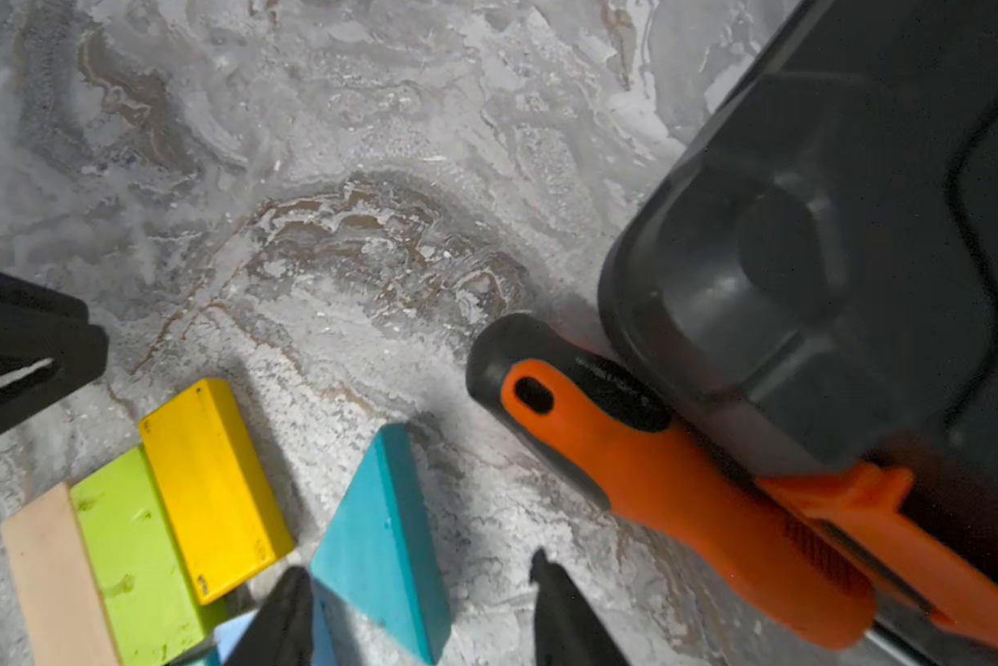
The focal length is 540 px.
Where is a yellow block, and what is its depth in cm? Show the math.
Pixel: (231, 529)
Edge pixels: (173, 398), (248, 579)
Span in the image = sqrt((248 - 173)^2 + (579 - 398)^2) = 196 px
True span: about 5.8 cm
Depth = focal length * true span / span in the image = 540 * 5.8 / 196 = 16.0 cm
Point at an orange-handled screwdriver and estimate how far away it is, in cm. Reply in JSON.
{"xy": [604, 431], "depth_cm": 13.4}
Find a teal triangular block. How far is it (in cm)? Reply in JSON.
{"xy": [377, 564], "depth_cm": 14.1}
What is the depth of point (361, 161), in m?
0.197
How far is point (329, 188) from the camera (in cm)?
19.8
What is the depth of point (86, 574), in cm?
17.6
